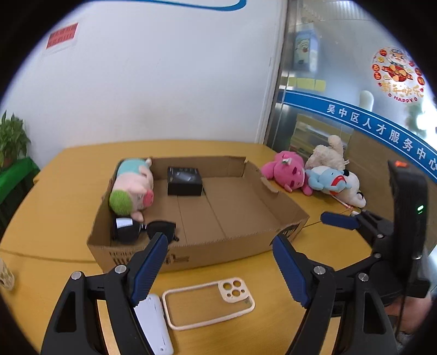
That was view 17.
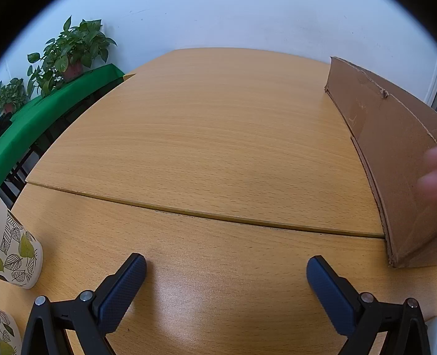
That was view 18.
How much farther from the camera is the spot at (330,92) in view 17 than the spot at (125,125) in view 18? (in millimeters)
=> 400 millimeters
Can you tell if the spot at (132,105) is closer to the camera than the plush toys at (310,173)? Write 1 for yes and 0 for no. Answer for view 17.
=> 0
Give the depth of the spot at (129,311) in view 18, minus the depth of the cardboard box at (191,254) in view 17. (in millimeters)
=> -159 millimeters
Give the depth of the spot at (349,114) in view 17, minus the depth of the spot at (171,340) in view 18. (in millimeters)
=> 475 millimeters
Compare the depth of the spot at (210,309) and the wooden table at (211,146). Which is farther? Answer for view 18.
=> the wooden table at (211,146)
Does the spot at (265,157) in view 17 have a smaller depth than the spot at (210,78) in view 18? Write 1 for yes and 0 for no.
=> 0
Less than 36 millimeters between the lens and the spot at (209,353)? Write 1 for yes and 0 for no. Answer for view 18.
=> 0
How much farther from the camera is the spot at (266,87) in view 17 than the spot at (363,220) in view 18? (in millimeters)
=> 788 millimeters
